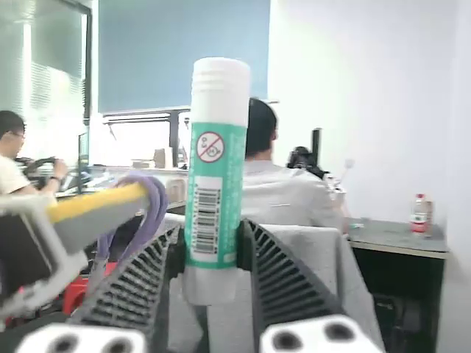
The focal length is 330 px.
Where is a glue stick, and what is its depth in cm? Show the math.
Location: (214, 173)
Edge pixels: (207, 304), (222, 57)
Span in pixels = √((222 − 207)² + (304 − 57)²) = 247 px
Real span ≈ 9.3 cm
Distance from the camera = focal length × real span / span in pixels = 330 × 9.3 / 247 = 12.4 cm
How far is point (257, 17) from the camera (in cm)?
242.7
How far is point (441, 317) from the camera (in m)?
1.615
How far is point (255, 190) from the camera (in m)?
0.994
